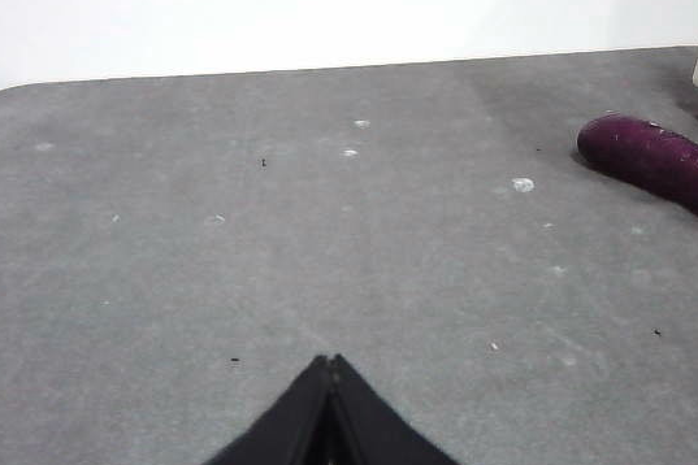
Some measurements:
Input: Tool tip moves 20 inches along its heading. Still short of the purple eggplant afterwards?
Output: No
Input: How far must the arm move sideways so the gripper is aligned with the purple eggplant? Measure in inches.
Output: Right by 8.5 inches
